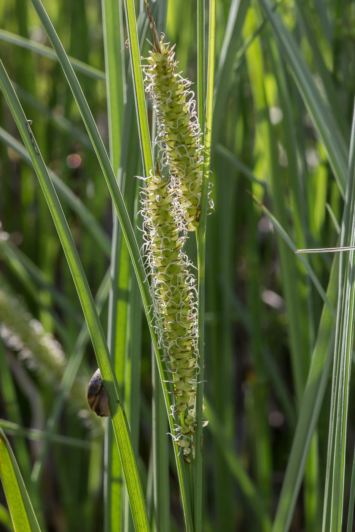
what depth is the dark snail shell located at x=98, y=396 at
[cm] approximately 12.9 cm
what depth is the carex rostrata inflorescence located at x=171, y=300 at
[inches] approximately 4.7 in
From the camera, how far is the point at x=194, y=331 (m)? approximately 0.122 m
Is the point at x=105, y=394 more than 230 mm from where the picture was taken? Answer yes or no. no
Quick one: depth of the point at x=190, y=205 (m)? approximately 0.121 m
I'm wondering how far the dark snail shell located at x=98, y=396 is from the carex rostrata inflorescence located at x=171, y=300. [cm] approximately 2.7 cm
